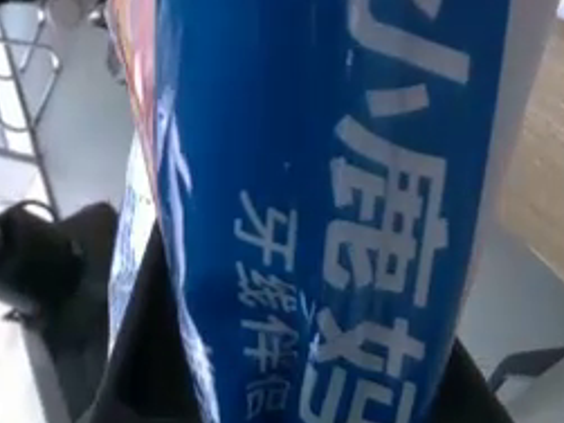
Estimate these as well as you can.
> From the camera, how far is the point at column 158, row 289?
Somewhere near 4 inches.
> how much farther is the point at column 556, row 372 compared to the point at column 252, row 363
Approximately 36 inches.
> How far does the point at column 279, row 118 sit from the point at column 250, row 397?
I'd say 1 inch.
